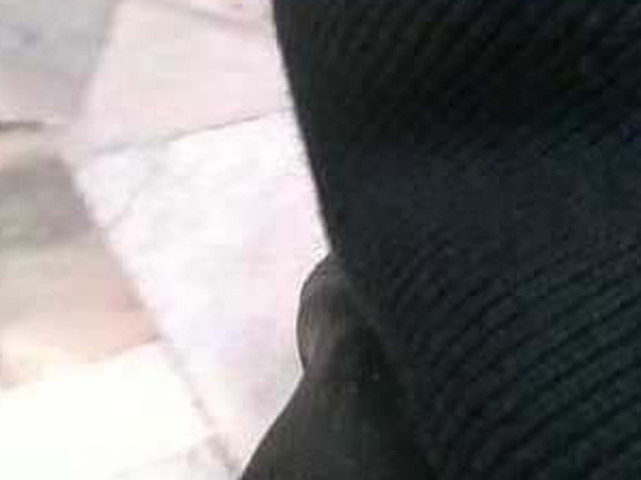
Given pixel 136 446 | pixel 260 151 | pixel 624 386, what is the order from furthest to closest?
pixel 260 151 > pixel 136 446 > pixel 624 386

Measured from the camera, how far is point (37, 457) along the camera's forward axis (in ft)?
2.573

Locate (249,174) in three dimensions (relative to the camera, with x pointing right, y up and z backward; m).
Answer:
(-0.072, 0.068, -0.908)

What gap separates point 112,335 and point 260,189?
20.7cm

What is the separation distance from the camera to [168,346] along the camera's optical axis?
829 millimetres

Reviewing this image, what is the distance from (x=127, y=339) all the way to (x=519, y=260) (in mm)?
807

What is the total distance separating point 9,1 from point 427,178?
1045 mm

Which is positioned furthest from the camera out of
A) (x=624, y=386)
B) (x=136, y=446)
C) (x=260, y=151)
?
(x=260, y=151)

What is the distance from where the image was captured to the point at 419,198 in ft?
0.198

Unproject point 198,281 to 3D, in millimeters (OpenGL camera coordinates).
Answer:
(-118, -41, -859)

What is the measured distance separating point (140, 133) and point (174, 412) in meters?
0.305

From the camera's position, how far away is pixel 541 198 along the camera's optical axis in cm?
5.6

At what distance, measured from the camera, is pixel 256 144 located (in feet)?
3.027

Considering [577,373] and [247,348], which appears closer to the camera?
[577,373]

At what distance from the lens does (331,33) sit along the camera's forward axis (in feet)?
0.205

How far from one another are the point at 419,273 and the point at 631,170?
16 millimetres

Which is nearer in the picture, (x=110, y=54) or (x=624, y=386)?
(x=624, y=386)

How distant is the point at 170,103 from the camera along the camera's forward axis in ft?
3.101

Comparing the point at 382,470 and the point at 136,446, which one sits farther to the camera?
the point at 136,446

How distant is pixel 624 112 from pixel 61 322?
32.86 inches

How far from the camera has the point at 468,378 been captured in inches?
2.15

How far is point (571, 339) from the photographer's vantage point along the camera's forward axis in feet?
0.173

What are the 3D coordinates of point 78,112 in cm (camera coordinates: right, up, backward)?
(-25.5, 13.6, -94.2)
